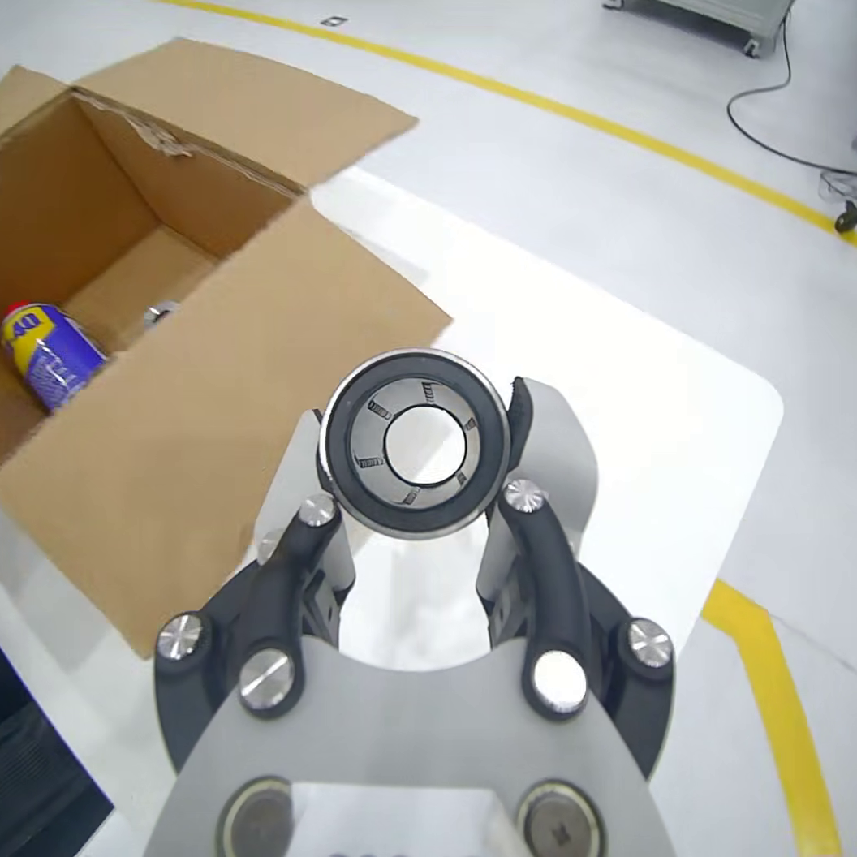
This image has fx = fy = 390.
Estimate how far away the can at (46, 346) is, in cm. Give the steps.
Actual size: about 6.0 cm
Opposite edges: (18, 371), (74, 322)
Apparent size = sqrt((74 - 18)^2 + (371 - 322)^2) = 74 px
Depth = focal length * actual size / apparent size = 390 * 6.0 / 74 = 31.6 cm
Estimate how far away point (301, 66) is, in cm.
176.4
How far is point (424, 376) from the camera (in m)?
0.104
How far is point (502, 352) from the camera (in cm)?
37.3
